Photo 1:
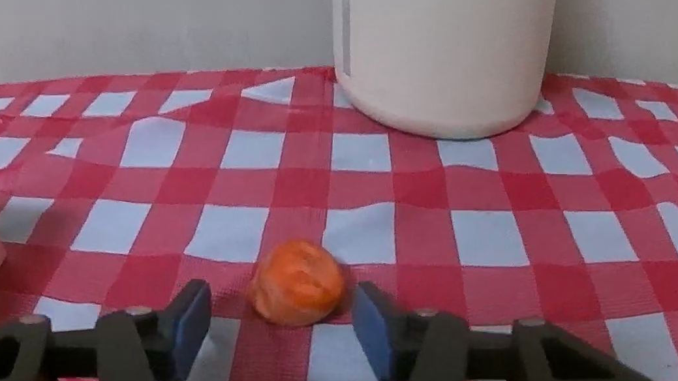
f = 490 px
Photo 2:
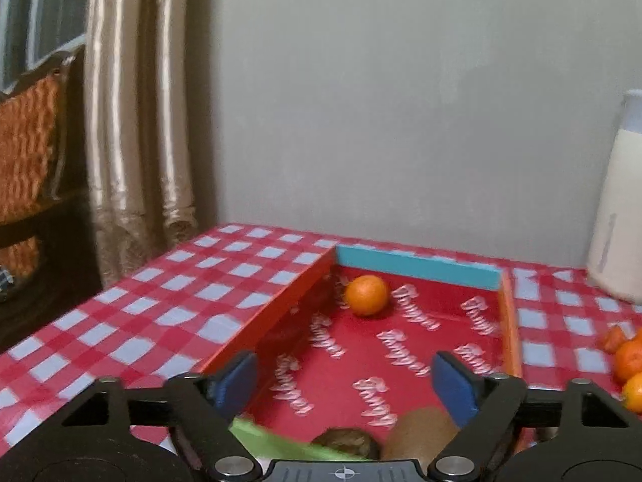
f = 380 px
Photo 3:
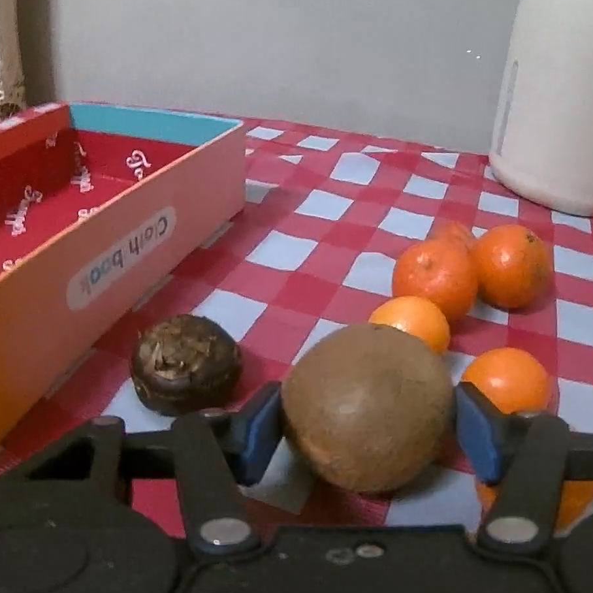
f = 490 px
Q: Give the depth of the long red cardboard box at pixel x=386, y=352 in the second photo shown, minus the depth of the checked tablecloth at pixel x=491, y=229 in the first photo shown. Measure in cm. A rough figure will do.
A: 11
